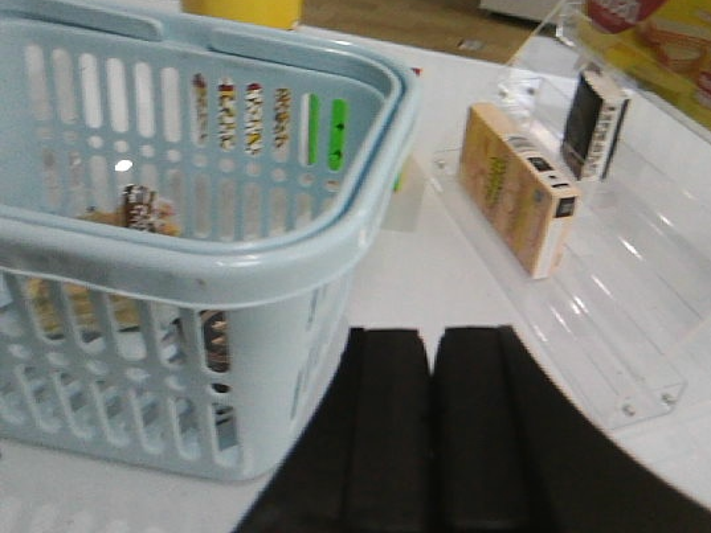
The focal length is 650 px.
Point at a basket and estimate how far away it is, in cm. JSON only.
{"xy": [305, 150], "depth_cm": 43.7}
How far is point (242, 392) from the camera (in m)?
0.297
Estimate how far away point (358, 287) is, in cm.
49.9
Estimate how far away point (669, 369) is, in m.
0.464
